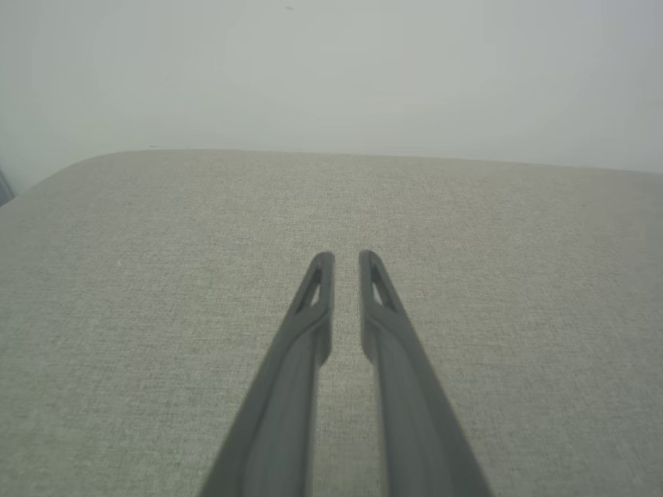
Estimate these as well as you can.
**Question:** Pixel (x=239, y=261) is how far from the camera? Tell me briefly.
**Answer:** Estimated at 268mm.

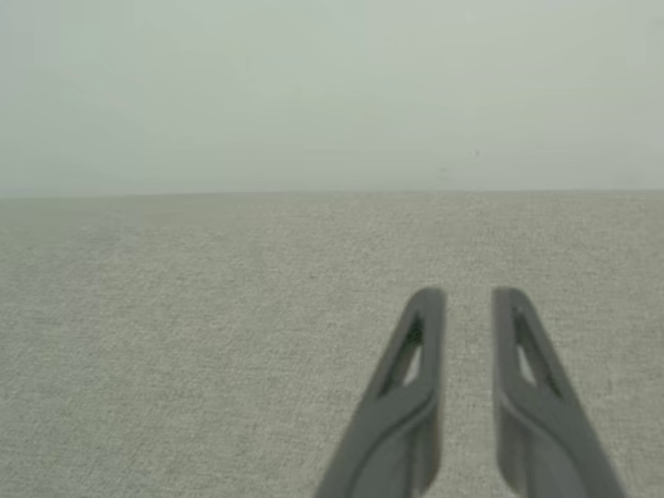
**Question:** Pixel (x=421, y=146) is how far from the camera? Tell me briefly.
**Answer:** Estimated at 677mm.

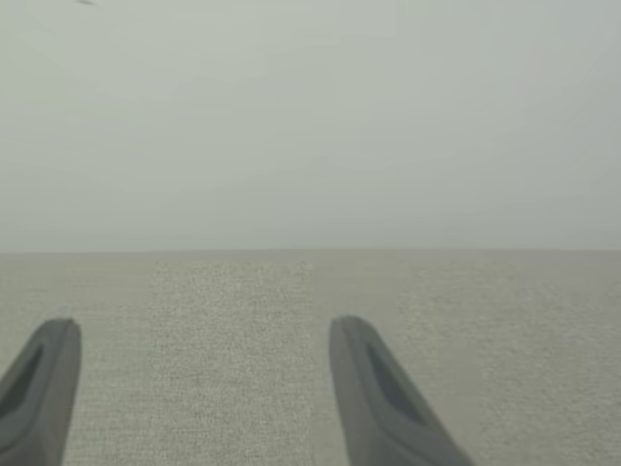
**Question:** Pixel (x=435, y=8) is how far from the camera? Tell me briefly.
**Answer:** Estimated at 605mm.

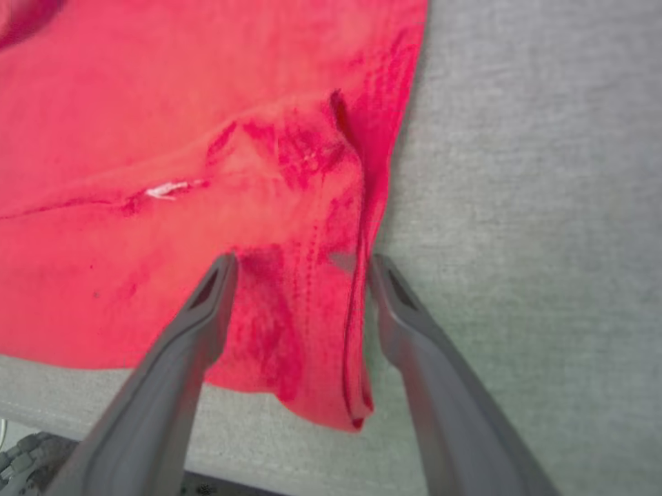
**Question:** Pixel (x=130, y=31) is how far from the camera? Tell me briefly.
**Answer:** Estimated at 168mm.

